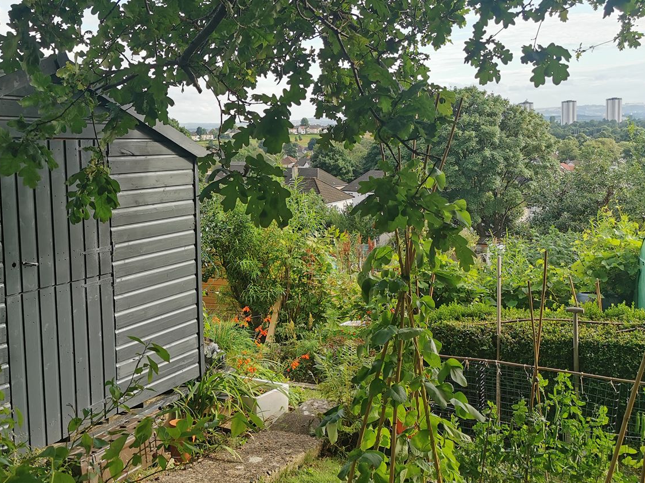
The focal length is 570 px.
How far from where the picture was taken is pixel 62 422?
390cm

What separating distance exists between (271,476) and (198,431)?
3356mm

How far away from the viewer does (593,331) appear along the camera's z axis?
16.7 feet

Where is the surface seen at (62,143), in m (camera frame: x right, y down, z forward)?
(-1.73, -0.65, 3.81)

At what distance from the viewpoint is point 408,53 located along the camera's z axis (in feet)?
7.70

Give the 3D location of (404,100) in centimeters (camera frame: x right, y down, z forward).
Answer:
(21, -37, 147)

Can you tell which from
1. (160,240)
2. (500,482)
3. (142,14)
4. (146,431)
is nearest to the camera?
(146,431)

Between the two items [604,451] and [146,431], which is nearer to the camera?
[146,431]

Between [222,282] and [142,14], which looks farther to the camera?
[222,282]

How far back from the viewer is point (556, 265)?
958 centimetres

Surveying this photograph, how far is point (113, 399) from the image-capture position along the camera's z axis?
4.72 ft

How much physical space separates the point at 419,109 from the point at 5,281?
3.08m

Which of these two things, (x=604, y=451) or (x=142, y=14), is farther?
(x=604, y=451)

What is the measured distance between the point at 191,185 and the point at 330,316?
3.29 metres

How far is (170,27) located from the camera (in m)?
2.31

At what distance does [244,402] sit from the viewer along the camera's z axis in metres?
5.36

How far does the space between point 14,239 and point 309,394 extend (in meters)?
3.64

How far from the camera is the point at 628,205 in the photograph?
81.5 feet

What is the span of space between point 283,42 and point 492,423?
2.36 meters

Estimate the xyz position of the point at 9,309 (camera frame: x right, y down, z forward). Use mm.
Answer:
(-1947, 422, 3561)

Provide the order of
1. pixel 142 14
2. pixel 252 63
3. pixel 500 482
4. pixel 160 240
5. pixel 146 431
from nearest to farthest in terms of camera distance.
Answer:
pixel 146 431 < pixel 142 14 < pixel 252 63 < pixel 500 482 < pixel 160 240

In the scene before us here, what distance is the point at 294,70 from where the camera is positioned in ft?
7.00

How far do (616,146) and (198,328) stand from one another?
3406cm
